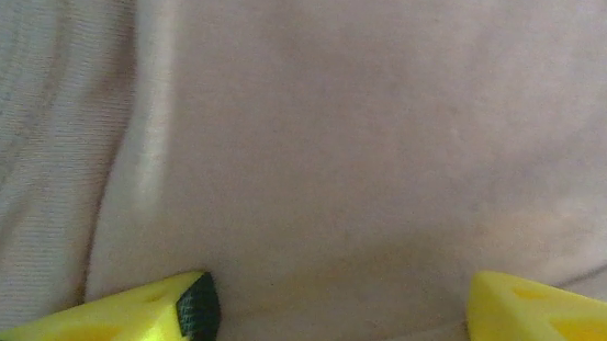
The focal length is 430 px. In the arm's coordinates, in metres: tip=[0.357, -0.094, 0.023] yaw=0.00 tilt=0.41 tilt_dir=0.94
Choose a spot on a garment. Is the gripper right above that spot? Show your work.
Garment: pixel (341, 91)
Spot straight below the gripper: (334, 288)
Gap right in the picture ≈ 0.002 m
Gap up in the picture ≈ 0.043 m
Picture right, in the arm's axes = (cos(yaw), sin(yaw)) = (cos(0.00), sin(0.00)) = (1.000, 0.000)
Picture up, in the arm's axes = (-sin(yaw), cos(yaw)) = (0.000, 1.000)
Move = gap right * picture right + gap up * picture up = 0.002 * (1.000, 0.000) + 0.043 * (0.000, 1.000) = (0.002, 0.043) m
Goal = tip + move = (0.357, -0.094) + (0.002, 0.043) = (0.359, -0.051) m
Length of the move = sqrt(0.002^2 + 0.043^2) = 0.043 m
Lined up (within 0.02 m)? 0.043 >= 0.02, so no
